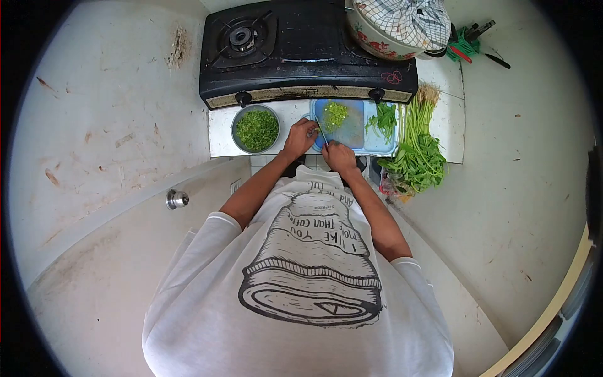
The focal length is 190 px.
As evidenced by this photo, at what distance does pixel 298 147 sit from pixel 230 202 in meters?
0.254

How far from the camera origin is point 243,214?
39.3cm

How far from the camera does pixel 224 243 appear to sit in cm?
27.8

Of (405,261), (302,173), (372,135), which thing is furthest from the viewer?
(372,135)

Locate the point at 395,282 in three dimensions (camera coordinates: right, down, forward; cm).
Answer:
(14.8, 14.3, 27.1)

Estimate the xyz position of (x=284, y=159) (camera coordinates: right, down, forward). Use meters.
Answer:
(-0.060, -0.098, 0.524)

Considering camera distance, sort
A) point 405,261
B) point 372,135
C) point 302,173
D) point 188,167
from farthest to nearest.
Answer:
point 372,135 → point 188,167 → point 302,173 → point 405,261

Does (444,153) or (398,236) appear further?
(444,153)

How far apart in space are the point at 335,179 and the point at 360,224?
14.5 cm

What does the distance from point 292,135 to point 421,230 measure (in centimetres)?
93.0

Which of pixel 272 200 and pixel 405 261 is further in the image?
pixel 272 200

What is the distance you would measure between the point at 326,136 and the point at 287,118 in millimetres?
149

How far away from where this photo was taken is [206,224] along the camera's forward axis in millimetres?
311

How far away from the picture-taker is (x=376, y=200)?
1.468ft

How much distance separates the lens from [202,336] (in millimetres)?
132

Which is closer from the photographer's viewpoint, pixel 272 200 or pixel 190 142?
pixel 272 200

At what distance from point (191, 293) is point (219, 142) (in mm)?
597

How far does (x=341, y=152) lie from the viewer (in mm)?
555

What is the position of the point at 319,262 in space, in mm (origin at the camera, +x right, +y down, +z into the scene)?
(19, 95, 266)

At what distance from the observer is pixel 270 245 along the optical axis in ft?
0.856

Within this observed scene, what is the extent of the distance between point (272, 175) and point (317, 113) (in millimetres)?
285

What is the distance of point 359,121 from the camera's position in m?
0.605

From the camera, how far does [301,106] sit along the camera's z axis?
614mm
